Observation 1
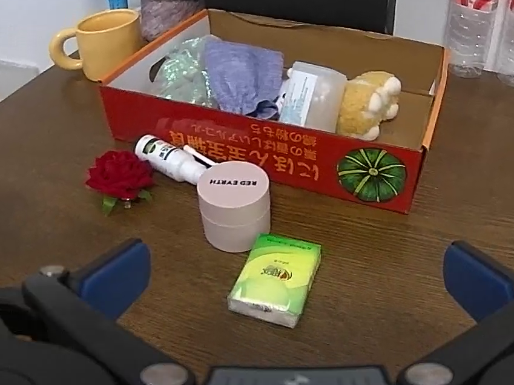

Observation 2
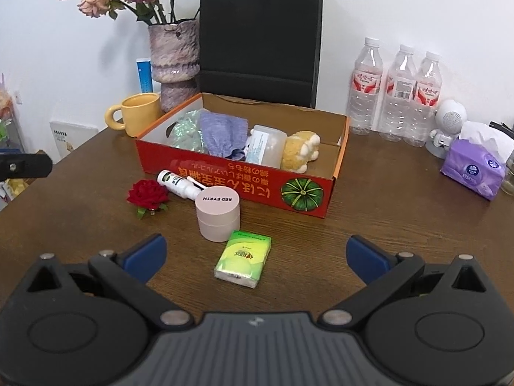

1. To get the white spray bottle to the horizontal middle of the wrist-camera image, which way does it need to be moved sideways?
Right
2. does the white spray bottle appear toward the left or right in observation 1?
Left
